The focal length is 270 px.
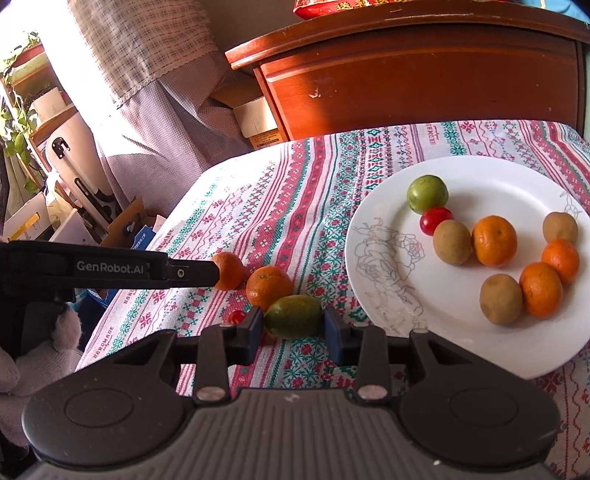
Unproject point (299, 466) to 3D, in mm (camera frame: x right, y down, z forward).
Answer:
(1, 38, 36)

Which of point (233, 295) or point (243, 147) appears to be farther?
point (243, 147)

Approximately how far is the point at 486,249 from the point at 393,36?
25.0 centimetres

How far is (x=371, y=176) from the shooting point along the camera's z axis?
25.4 cm

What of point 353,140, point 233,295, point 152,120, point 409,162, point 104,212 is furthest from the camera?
point 104,212

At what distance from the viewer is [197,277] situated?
0.555 ft

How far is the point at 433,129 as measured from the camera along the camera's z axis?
0.270 meters

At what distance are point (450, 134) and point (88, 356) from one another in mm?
472

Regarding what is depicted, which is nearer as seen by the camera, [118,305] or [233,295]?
[233,295]

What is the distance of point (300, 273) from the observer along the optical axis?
0.679ft

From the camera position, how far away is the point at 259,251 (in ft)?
0.796

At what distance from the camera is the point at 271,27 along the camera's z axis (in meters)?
0.573

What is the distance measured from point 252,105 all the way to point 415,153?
0.355 m

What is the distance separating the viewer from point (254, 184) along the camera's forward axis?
33.8 cm

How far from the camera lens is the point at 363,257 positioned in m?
0.179

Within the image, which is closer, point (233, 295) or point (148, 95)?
point (233, 295)

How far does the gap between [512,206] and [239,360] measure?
8.76 inches

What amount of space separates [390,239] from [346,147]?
0.557ft

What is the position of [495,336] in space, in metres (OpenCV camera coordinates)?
(0.110, 0.048, 0.112)

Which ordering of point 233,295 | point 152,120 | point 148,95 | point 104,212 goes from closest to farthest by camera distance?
point 233,295, point 148,95, point 152,120, point 104,212

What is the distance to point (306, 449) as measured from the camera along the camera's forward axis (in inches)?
1.59

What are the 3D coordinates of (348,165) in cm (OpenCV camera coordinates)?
(6.3, -9.1, 28.9)

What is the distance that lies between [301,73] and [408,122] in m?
0.148
